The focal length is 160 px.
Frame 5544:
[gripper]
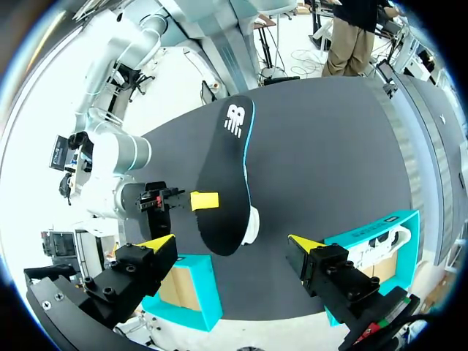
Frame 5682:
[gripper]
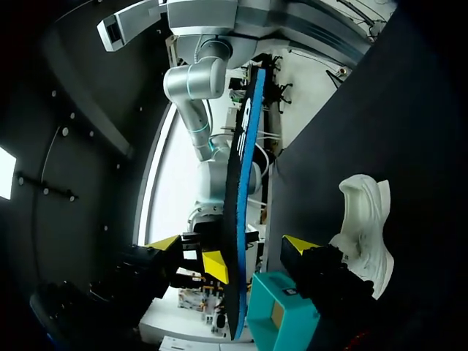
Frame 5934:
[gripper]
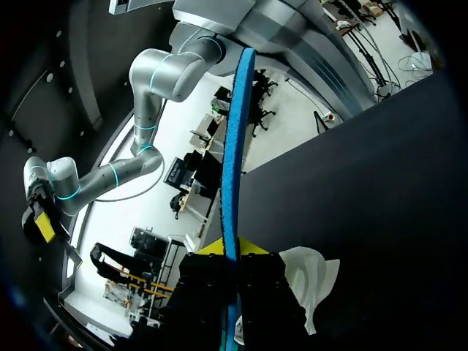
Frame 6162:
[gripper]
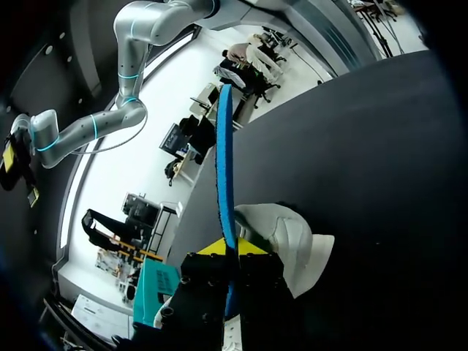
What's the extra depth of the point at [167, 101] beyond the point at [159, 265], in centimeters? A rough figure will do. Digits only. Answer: 237
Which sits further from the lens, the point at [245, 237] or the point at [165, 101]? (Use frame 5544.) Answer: point at [165, 101]
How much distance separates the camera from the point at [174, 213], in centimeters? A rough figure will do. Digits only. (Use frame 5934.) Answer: 287
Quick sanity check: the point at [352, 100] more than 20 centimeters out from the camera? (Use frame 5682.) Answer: yes
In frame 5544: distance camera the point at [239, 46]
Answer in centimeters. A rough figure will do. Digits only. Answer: 61
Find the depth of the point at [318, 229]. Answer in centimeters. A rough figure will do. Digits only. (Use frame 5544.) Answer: 44
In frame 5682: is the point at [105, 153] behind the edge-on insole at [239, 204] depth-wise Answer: yes
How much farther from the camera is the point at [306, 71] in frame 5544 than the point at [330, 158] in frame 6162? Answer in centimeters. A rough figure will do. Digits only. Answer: 112
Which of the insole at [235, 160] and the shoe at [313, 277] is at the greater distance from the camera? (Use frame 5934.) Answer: shoe
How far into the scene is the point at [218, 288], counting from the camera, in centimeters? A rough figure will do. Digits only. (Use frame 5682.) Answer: 220
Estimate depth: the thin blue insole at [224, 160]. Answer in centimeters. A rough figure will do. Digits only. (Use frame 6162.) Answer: 8
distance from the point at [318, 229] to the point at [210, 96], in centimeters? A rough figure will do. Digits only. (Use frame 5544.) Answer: 115
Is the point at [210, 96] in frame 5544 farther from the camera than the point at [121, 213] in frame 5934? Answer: no
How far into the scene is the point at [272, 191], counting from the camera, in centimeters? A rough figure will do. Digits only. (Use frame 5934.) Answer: 51
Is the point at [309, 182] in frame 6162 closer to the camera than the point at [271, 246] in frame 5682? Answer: yes
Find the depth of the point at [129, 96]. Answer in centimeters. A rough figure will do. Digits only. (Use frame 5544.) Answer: 244
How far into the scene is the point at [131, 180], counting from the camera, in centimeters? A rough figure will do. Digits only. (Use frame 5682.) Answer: 270
